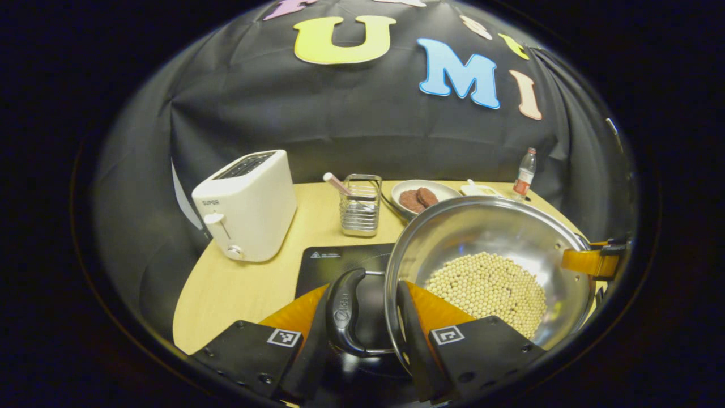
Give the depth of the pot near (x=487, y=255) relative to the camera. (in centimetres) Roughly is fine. I'd say 20 cm.
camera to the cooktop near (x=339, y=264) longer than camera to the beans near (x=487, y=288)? Yes
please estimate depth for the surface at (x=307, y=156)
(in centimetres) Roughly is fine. Somewhere near 55 cm.
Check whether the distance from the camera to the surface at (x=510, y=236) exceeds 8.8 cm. Yes
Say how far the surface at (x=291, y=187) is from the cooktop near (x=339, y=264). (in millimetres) My estimate is 272 mm.
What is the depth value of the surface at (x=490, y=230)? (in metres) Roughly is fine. I'd estimate 0.21 m.
